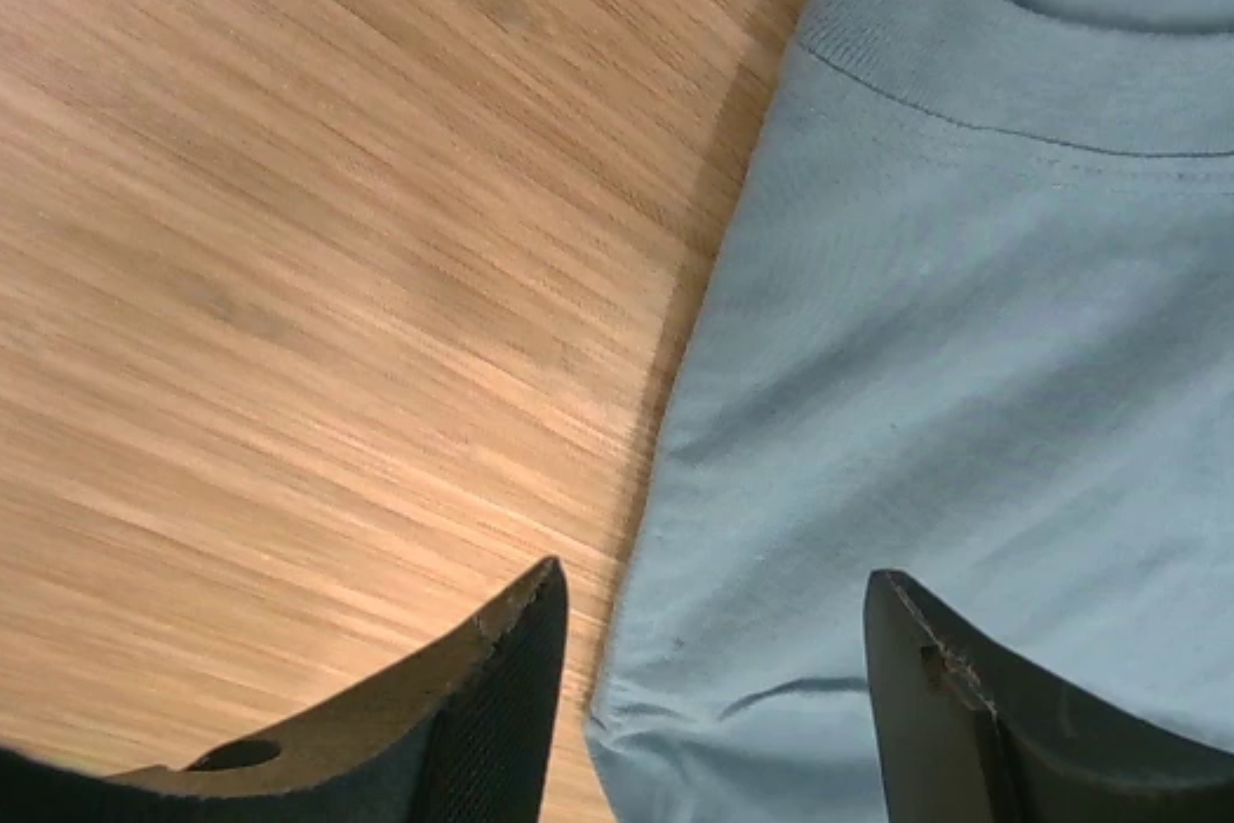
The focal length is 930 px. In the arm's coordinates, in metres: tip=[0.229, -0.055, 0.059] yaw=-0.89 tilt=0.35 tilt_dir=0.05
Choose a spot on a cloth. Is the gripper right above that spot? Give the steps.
Cloth: pixel (1094, 330)
Spot straight below the gripper: (676, 439)
Gap right in the image ≈ 0.092 m
Gap up in the image ≈ 0.014 m
Image right, in the arm's axes = (cos(yaw), sin(yaw)) = (cos(-0.89), sin(-0.89)) = (0.629, -0.777)
Image up, in the arm's axes = (-sin(yaw), cos(yaw)) = (0.777, 0.629)
Move = gap right × image right + gap up × image up = 0.092 × (0.629, -0.777) + 0.014 × (0.777, 0.629) = (0.069, -0.063) m
New position = tip + move = (0.229, -0.055) + (0.069, -0.063) = (0.298, -0.118) m
Length of the move = √(0.069² + (-0.063)²) = 0.093 m
Lined up (within 0.02 m)? 0.093 ≥ 0.02, so no
